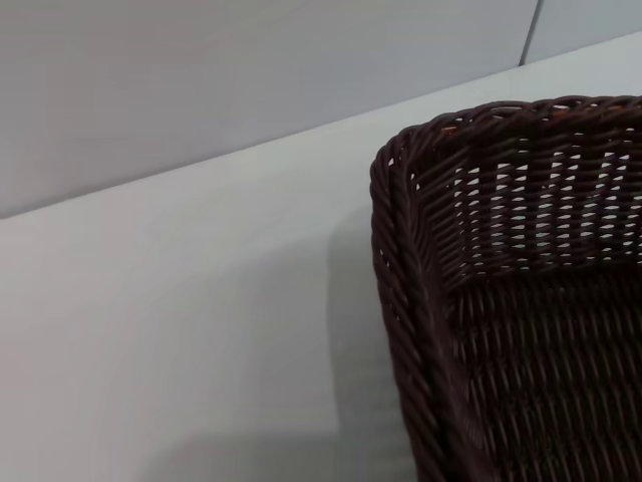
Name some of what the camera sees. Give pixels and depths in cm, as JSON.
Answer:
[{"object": "table", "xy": [202, 331], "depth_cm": 32.7}, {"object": "basket", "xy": [522, 300], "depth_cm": 33.0}]

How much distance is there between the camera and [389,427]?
0.951 feet

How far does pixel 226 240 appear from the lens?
36.8 centimetres

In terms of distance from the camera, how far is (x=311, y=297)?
34.1 centimetres

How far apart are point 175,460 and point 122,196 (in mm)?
182

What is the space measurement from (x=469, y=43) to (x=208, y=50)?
18.8 cm

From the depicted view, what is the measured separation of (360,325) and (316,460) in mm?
76

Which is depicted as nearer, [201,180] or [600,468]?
[600,468]

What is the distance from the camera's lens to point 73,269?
14.06 inches

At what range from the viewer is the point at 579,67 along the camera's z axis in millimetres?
466

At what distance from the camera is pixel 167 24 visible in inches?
12.92

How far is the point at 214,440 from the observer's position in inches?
11.33

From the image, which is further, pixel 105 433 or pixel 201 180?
pixel 201 180

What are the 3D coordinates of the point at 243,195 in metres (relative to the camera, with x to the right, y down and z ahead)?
(-0.046, -0.031, 0.392)

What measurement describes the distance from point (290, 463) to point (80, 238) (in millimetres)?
191

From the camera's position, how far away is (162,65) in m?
0.347

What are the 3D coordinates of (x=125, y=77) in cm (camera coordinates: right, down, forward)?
(-10.5, -9.3, 34.4)
